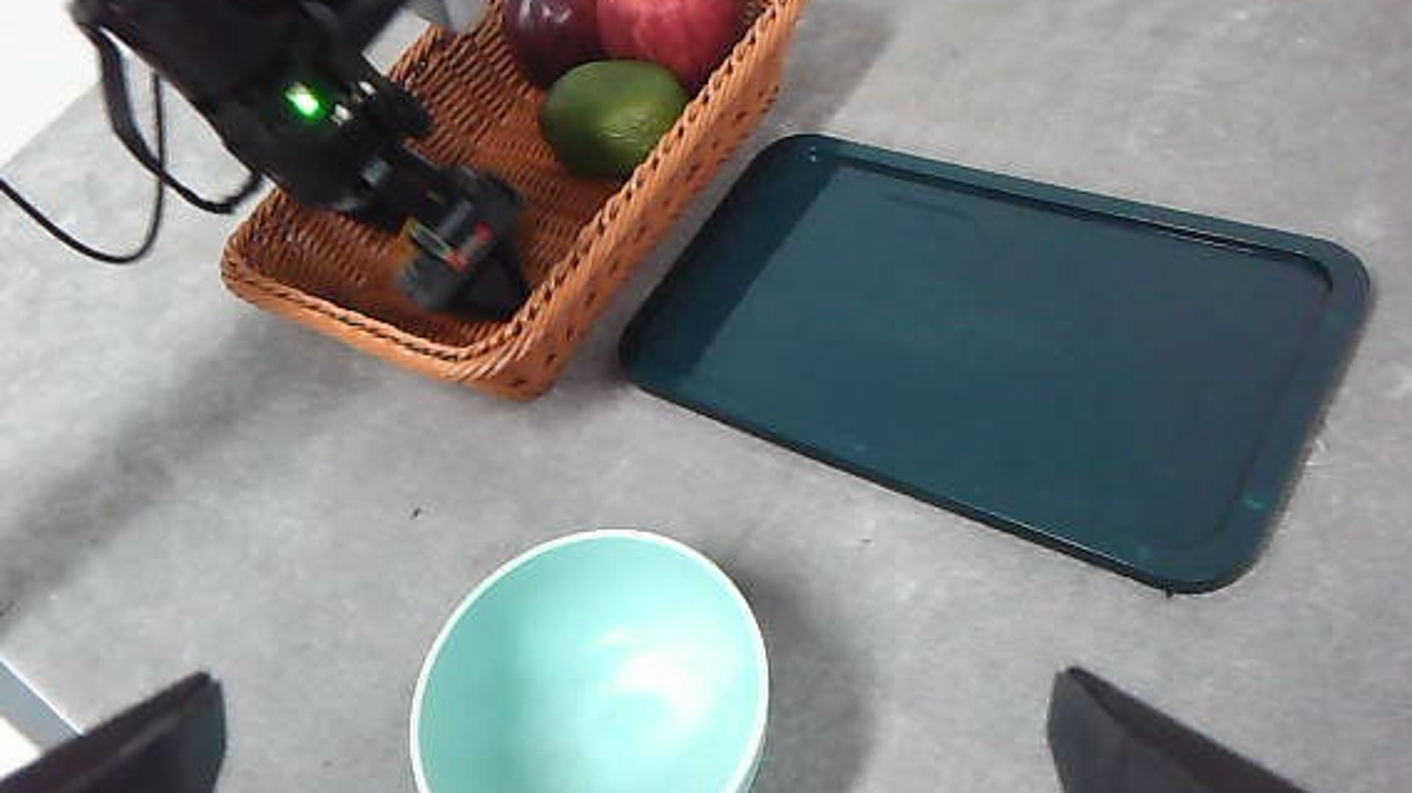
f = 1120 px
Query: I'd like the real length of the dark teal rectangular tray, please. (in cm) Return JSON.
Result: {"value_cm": 26.7}
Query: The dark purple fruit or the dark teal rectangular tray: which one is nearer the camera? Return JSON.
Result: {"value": "dark teal rectangular tray"}
